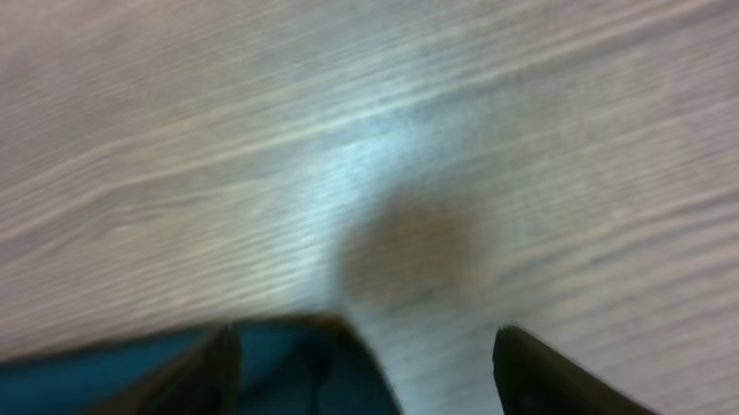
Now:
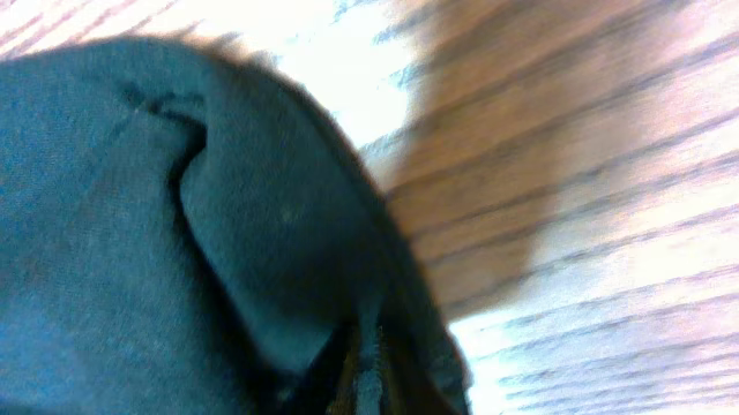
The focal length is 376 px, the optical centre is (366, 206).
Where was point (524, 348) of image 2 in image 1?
out of view
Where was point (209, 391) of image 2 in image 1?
out of view
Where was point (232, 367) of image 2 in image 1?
out of view
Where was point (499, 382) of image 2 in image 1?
out of view
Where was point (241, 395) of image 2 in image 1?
out of view
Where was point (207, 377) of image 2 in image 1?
out of view
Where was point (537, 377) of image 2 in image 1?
out of view
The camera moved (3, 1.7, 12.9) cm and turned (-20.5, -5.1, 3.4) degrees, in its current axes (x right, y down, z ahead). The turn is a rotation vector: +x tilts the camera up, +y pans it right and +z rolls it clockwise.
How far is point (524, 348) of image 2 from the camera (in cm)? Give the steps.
Match in image 1: out of view, so can't triangulate
Depth ≈ 9.1 cm
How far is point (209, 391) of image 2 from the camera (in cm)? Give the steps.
Match in image 1: out of view, so can't triangulate
Depth ≈ 10.1 cm
